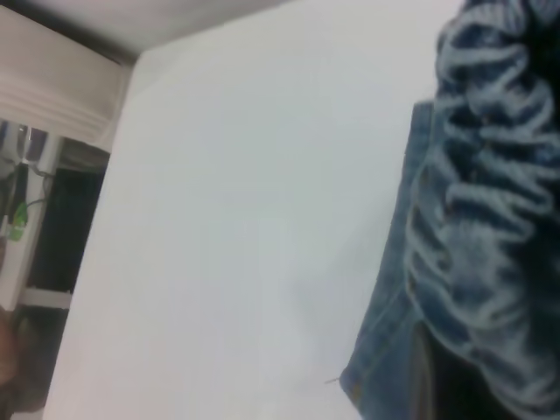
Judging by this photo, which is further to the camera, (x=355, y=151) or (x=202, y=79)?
(x=202, y=79)

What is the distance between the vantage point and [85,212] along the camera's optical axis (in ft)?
5.192

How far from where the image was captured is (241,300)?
432mm

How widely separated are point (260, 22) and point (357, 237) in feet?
0.895

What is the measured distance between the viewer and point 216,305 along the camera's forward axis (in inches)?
18.11

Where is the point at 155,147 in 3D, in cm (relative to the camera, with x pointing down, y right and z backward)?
(-8.1, -14.4, -64.1)

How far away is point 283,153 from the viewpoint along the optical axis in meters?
0.433

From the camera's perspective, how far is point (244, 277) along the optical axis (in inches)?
17.17

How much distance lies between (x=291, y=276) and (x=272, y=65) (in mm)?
203

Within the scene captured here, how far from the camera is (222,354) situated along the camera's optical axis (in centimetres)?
43.6

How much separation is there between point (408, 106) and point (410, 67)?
0.087 ft

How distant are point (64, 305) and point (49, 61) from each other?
96.3cm

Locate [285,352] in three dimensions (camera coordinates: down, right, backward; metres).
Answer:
(0.097, 0.007, -0.375)

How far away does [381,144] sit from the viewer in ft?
1.142

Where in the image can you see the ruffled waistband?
(491,192)

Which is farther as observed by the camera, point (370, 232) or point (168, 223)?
point (168, 223)

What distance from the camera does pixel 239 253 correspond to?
451mm

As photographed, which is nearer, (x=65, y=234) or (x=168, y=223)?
(x=168, y=223)
